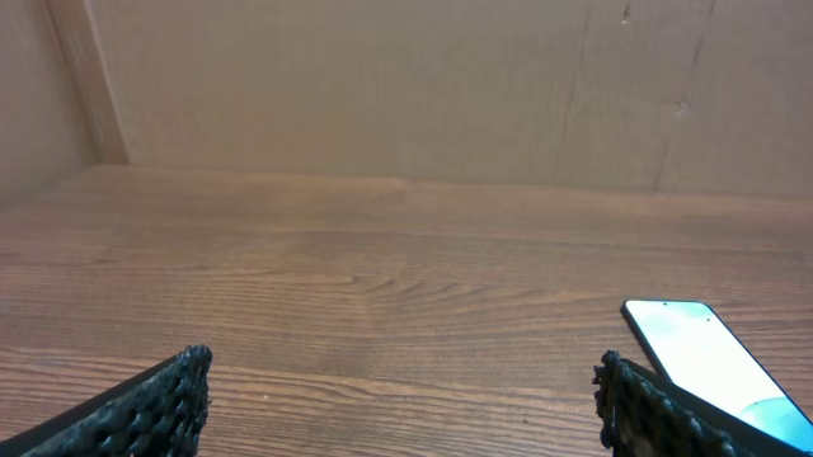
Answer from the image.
Question: Robot, is the phone at (695, 351) under 6.5 in from your finger tips?
Answer: no

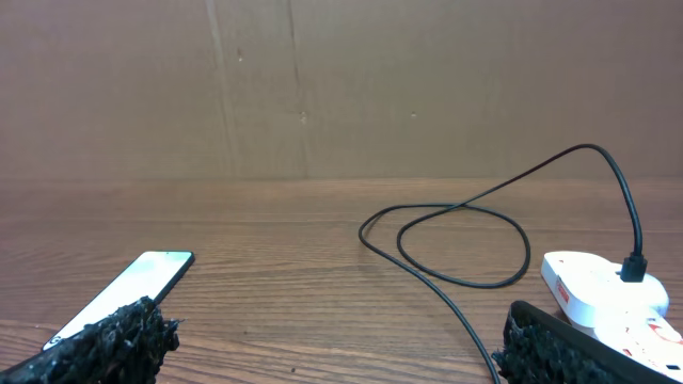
Question: Robot, is the phone at (153, 273) under 7 in from your finger tips?
Answer: no

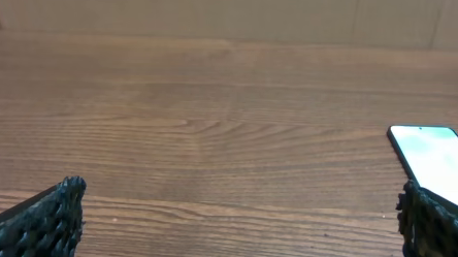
Question: Robot, is the phone at (440, 163) under 20 in from your finger tips?
Answer: yes

